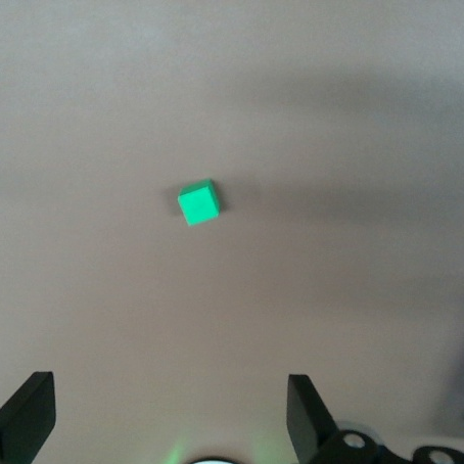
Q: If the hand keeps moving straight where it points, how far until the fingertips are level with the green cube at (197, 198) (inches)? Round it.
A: 11
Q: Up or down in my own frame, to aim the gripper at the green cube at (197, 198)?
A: up
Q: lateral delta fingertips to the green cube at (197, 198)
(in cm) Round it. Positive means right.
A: 1
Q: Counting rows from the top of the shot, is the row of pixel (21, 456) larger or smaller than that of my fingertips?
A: larger
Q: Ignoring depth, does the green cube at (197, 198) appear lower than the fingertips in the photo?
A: no
